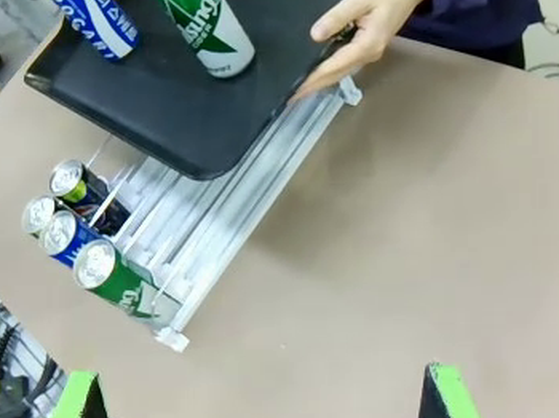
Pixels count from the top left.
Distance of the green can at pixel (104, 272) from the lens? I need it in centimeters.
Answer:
around 54.4 centimeters
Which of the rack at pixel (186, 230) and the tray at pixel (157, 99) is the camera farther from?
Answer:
the rack
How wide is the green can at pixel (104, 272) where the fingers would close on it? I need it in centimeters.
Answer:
around 4.2 centimeters
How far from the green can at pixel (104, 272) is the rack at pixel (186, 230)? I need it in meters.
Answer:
around 0.173 meters
